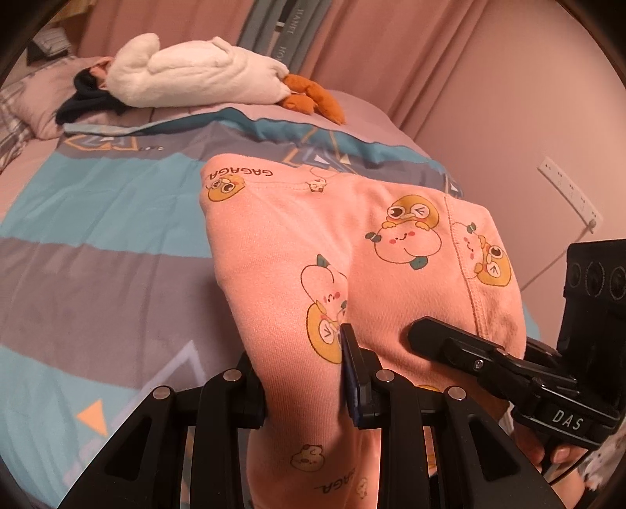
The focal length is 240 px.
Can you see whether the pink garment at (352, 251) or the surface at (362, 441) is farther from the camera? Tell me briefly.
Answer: The pink garment at (352, 251) is the more distant one.
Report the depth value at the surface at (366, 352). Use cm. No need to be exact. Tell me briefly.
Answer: It's 9 centimeters away.
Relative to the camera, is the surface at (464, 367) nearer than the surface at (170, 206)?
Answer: yes
